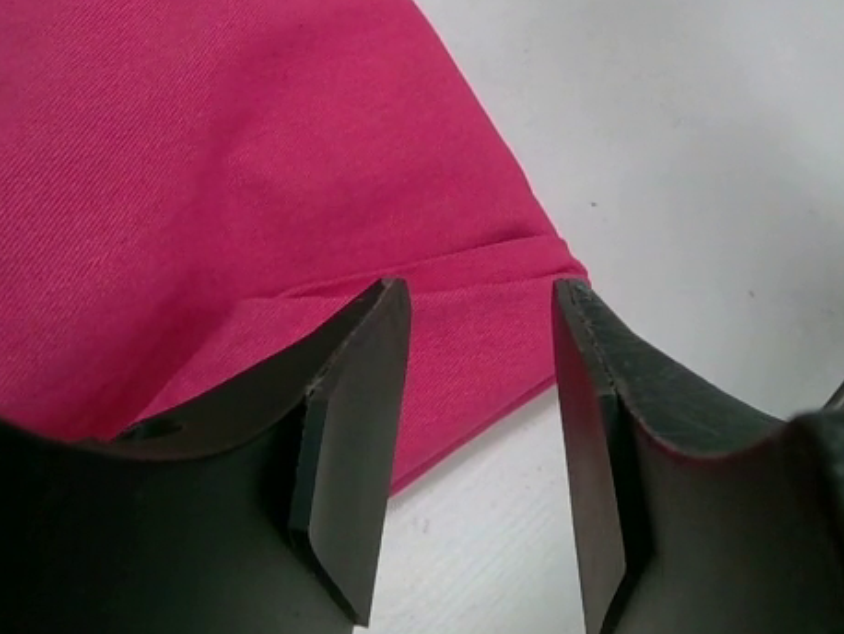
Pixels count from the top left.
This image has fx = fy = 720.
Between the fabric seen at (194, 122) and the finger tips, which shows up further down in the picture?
In the picture, the finger tips appear further down.
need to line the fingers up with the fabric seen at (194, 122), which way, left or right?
Left.
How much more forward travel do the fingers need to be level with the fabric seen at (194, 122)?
The fabric seen at (194, 122) is 10.7 cm ahead.
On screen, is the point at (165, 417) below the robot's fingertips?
Yes.
